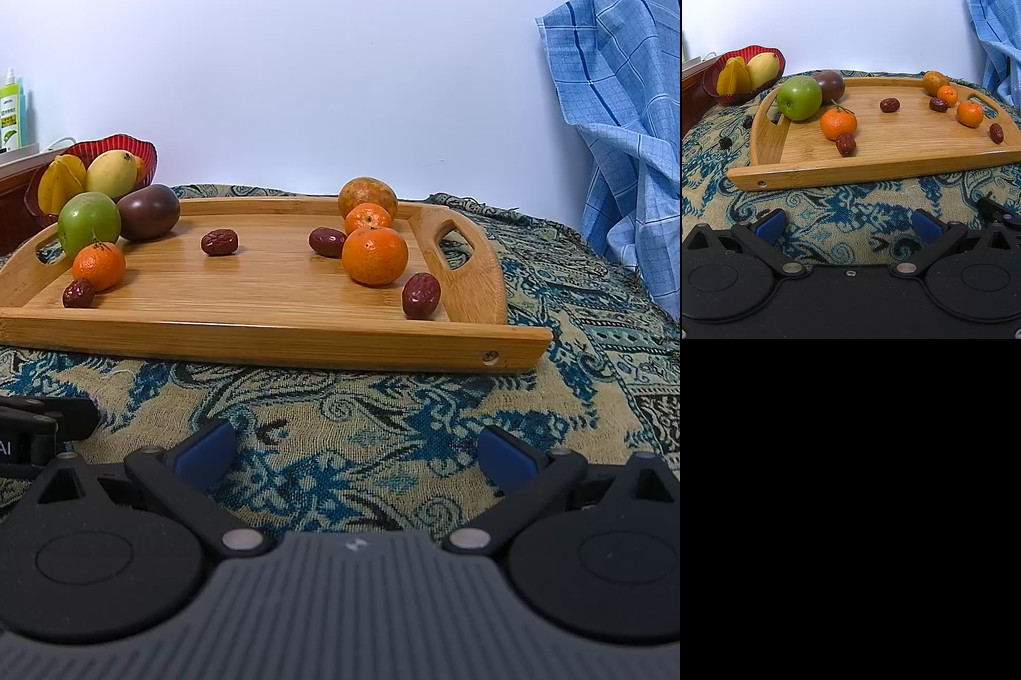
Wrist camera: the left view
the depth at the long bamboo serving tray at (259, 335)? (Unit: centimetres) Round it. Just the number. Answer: 17
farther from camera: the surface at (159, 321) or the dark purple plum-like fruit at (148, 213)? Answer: dark purple plum-like fruit at (148, 213)
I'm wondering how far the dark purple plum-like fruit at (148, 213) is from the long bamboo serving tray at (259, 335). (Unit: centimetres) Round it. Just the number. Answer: 21
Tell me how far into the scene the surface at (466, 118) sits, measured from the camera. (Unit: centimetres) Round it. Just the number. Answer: 57
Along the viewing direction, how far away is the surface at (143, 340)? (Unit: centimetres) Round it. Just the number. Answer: 18
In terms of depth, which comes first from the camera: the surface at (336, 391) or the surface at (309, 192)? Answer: surface at (336, 391)
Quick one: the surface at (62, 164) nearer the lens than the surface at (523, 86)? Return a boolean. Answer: true
